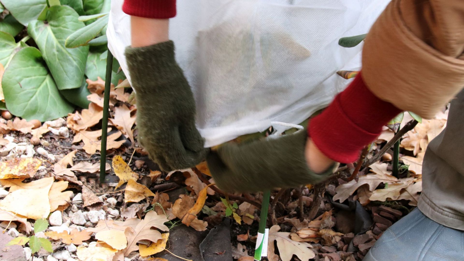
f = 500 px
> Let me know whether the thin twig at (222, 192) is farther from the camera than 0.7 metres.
yes
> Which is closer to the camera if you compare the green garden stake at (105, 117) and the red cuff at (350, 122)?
the red cuff
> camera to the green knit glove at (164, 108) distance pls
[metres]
0.688 metres
